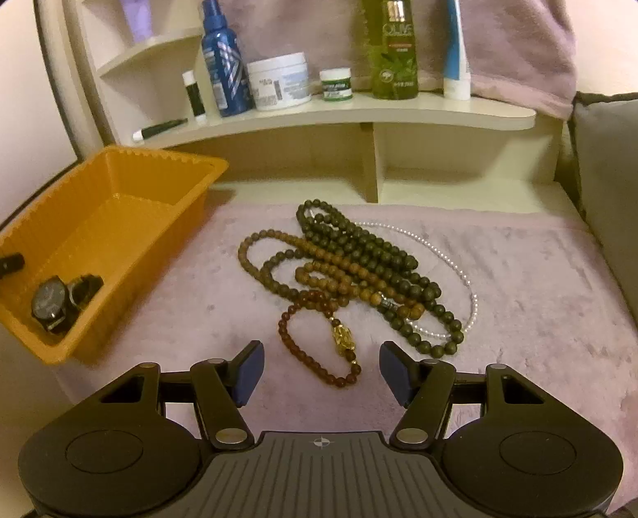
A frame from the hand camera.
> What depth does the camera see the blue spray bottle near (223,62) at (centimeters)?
27.8 cm
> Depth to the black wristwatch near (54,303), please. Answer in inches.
7.6 in
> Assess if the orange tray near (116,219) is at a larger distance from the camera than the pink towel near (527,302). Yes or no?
Yes
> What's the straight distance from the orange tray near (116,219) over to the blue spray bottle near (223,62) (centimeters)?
23.4 cm
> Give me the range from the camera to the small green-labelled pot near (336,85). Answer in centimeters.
27.4 cm
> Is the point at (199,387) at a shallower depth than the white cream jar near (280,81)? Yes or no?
Yes
